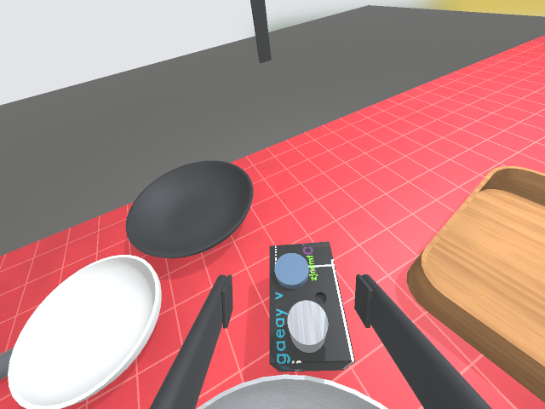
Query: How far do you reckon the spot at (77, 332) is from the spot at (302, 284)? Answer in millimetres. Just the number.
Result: 232
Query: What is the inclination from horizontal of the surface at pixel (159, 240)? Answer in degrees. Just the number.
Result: 36
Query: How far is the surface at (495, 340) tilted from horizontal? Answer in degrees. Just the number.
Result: 90
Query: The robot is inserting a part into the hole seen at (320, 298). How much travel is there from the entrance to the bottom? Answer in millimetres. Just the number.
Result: 6
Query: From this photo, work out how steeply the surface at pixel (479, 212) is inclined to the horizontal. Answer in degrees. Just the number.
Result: 0
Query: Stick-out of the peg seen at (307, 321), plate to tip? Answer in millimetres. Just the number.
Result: 28
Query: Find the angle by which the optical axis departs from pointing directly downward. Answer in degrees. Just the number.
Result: 42
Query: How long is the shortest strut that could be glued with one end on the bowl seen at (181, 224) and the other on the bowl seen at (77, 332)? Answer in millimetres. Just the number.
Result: 6
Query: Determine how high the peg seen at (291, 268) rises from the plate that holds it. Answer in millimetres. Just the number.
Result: 8
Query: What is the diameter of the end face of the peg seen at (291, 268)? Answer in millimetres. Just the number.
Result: 26
